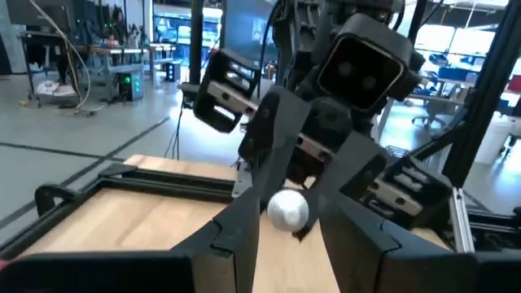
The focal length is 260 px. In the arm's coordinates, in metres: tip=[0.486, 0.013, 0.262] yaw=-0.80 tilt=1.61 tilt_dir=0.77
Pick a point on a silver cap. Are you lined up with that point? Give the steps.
Silver cap: at (286, 208)
Going straight down, the gripper lands at: (285, 202)
Offset right in the picture ≈ 0.001 m
Offset up in the picture ≈ -0.002 m
Picture right, in the arm's axes = (cos(yaw), sin(yaw)) = (cos(-0.80), sin(-0.80)) = (0.697, -0.717)
Picture up, in the arm's axes = (-sin(yaw), cos(yaw)) = (0.717, 0.697)
Move = offset right * picture right + offset up * picture up = 0.001 * (0.697, -0.717) + (-0.002) * (0.717, 0.697) = (-0.001, -0.002) m
Target = tip + move = (0.486, 0.013) + (-0.001, -0.002) = (0.485, 0.011) m
Distance to move = sqrt((-0.001)^2 + (-0.002)^2) = 0.002 m
Lined up (within 0.02 m)? 0.002 < 0.02, so yes
